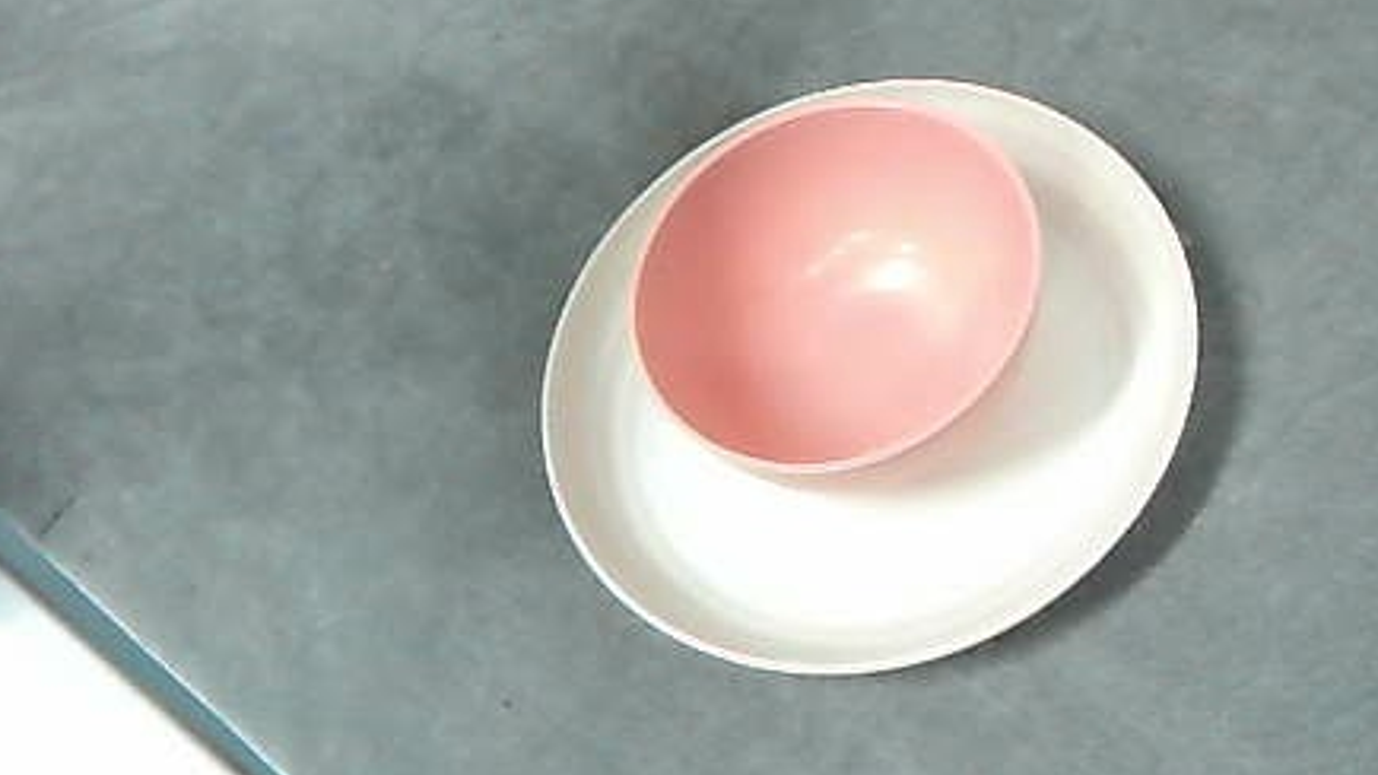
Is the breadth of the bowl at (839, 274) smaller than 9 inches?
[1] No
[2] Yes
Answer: 2
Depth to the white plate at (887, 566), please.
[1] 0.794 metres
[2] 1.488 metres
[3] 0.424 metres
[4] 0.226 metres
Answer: 3
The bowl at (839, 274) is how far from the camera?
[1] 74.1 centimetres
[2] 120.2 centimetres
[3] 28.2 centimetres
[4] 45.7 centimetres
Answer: 4
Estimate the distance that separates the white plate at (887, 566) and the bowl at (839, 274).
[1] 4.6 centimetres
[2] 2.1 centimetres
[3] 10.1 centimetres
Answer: 3
